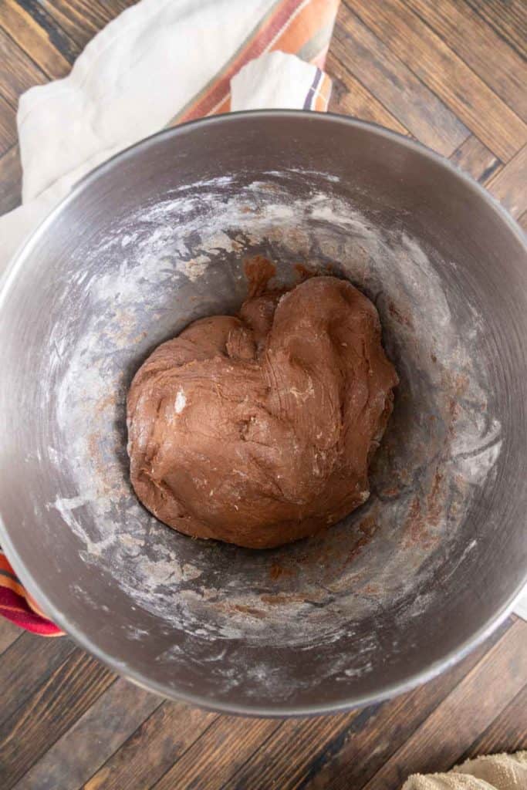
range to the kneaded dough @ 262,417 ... 49 centimeters
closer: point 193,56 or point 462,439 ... point 462,439
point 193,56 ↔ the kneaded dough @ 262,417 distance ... 22 centimeters
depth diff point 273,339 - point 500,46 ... -11 centimeters
